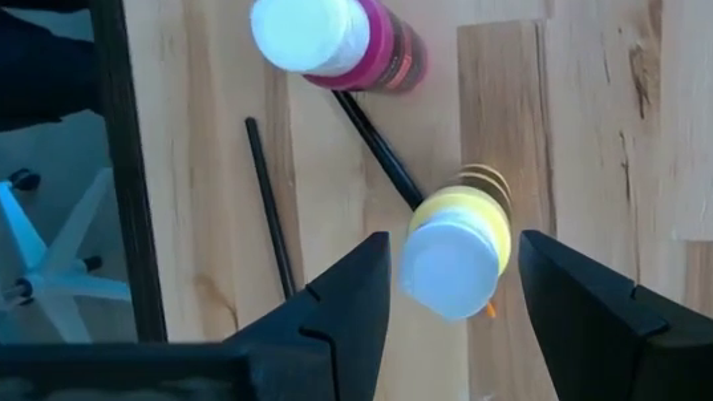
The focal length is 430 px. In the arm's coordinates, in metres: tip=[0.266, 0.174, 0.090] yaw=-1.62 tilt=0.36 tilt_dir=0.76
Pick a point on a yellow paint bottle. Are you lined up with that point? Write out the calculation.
Yellow paint bottle: pixel (456, 254)
Going straight down, the gripper lands at: (463, 244)
Error right in the picture ≈ -0.002 m
Error up in the picture ≈ -0.002 m
Picture right, in the arm's axes = (cos(yaw), sin(yaw)) = (cos(-1.62), sin(-1.62)) = (-0.049, -0.999)
Picture up, in the arm's axes = (-sin(yaw), cos(yaw)) = (0.999, -0.049)
Move = error right * picture right + error up * picture up = -0.002 * (-0.049, -0.999) + (-0.002) * (0.999, -0.049) = (-0.002, 0.002) m
Target = tip + move = (0.266, 0.174) + (-0.002, 0.002) = (0.264, 0.176) m
Length of the move = sqrt((-0.002)^2 + 0.002^2) = 0.003 m
Lined up (within 0.02 m)? 0.003 < 0.02, so yes
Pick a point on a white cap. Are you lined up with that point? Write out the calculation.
White cap: pixel (308, 15)
Going straight down, the gripper lands at: (463, 244)
Error right in the picture ≈ -0.040 m
Error up in the picture ≈ 0.059 m
Picture right, in the arm's axes = (cos(yaw), sin(yaw)) = (cos(-1.62), sin(-1.62)) = (-0.049, -0.999)
Picture up, in the arm's axes = (-sin(yaw), cos(yaw)) = (0.999, -0.049)
Move = error right * picture right + error up * picture up = -0.040 * (-0.049, -0.999) + 0.059 * (0.999, -0.049) = (0.061, 0.037) m
Target = tip + move = (0.266, 0.174) + (0.061, 0.037) = (0.327, 0.211) m
Length of the move = sqrt(0.061^2 + 0.037^2) = 0.071 m
Lined up (within 0.02 m)? 0.071 >= 0.02, so no
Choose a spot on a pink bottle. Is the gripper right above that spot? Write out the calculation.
Pink bottle: pixel (331, 37)
Going straight down, the gripper lands at: (463, 244)
Error right in the picture ≈ -0.035 m
Error up in the picture ≈ 0.053 m
Picture right, in the arm's axes = (cos(yaw), sin(yaw)) = (cos(-1.62), sin(-1.62)) = (-0.049, -0.999)
Picture up, in the arm's axes = (-sin(yaw), cos(yaw)) = (0.999, -0.049)
Move = error right * picture right + error up * picture up = -0.035 * (-0.049, -0.999) + 0.053 * (0.999, -0.049) = (0.055, 0.032) m
Target = tip + move = (0.266, 0.174) + (0.055, 0.032) = (0.321, 0.206) m
Length of the move = sqrt(0.055^2 + 0.032^2) = 0.064 m
Lined up (within 0.02 m)? 0.064 >= 0.02, so no
